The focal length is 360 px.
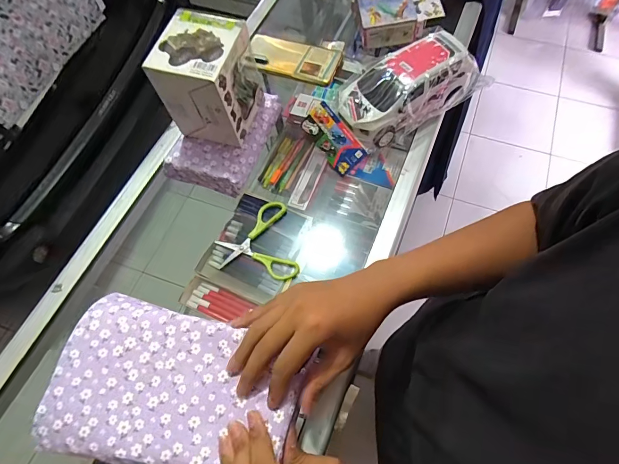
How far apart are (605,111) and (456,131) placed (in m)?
1.084

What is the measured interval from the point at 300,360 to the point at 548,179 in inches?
70.36

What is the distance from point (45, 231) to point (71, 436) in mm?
1016

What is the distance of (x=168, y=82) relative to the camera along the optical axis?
15.88 inches

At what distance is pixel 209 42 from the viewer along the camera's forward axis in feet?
1.307

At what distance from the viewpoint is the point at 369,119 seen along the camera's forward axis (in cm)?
47.4

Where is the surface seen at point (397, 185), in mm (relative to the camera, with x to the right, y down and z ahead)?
(123, -64, 491)

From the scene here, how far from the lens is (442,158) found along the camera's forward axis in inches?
51.74

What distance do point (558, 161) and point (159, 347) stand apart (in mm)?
1892

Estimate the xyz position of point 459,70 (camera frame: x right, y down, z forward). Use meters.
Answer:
(0.204, -0.219, 0.476)

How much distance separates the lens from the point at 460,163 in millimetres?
1657

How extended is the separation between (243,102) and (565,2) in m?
2.192

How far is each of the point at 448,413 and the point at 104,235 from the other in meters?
0.471

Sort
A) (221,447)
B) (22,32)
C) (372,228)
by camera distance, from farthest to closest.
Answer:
(22,32)
(372,228)
(221,447)

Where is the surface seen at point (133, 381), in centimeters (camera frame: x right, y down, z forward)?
(-16.6, 14.3, 36.1)

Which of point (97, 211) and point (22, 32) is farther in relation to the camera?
point (97, 211)

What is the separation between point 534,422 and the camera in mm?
239

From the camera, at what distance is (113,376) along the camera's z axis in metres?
0.364

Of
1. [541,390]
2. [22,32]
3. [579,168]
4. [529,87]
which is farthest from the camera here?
[529,87]

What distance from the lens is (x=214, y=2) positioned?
2215mm

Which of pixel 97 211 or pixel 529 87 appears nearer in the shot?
pixel 97 211

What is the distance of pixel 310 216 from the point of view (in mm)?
691
